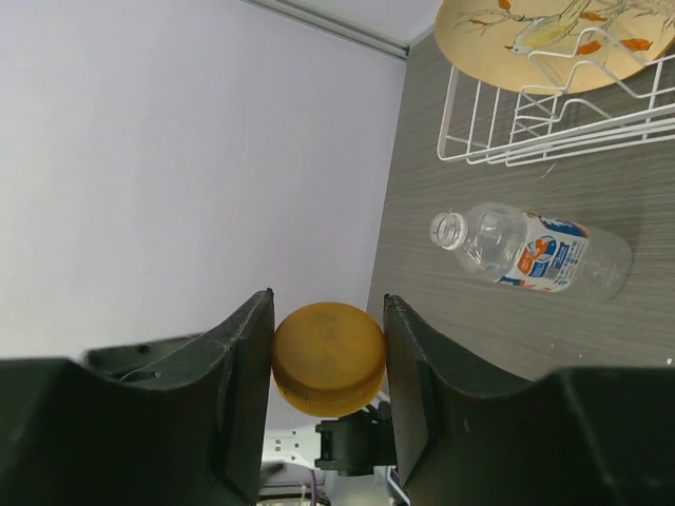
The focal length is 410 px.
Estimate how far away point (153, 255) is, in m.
0.793
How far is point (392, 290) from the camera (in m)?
0.786
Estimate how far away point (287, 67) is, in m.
0.864
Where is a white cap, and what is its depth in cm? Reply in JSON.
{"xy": [448, 231], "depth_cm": 33.7}
